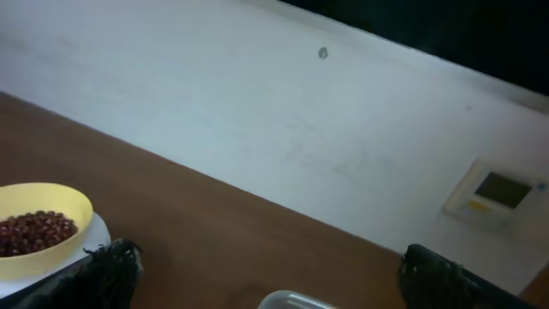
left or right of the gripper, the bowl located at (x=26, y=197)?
left
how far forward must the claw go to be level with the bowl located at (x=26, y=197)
around 212 mm
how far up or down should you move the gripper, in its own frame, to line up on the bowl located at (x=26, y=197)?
119 mm down
